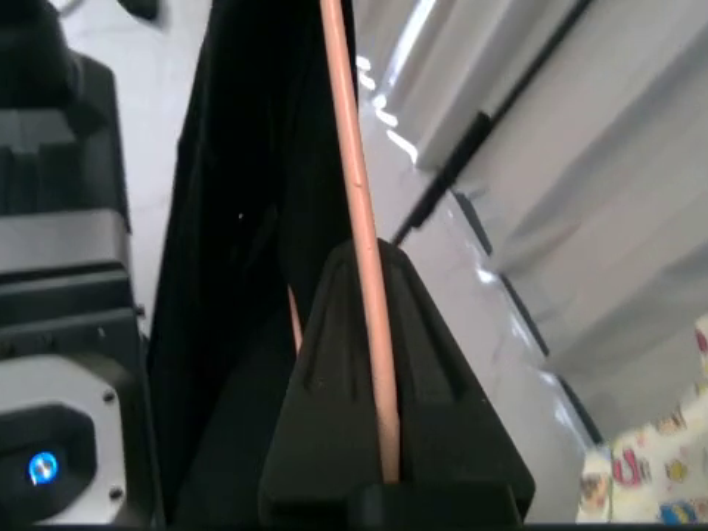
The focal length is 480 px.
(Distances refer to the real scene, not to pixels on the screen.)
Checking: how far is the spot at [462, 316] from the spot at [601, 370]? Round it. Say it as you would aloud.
forty-three centimetres
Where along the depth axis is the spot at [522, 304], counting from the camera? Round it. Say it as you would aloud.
one hundred sixty-eight centimetres
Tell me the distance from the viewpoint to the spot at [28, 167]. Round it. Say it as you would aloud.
thirty-seven centimetres
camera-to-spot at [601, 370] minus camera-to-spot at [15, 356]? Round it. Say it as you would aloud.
one hundred fifteen centimetres
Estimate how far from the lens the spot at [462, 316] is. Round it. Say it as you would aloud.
one hundred fifty-nine centimetres
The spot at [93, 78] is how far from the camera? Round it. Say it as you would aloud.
forty-four centimetres
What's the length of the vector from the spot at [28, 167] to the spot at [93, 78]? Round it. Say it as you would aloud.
twelve centimetres
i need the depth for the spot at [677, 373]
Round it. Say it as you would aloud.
one hundred thirty-one centimetres
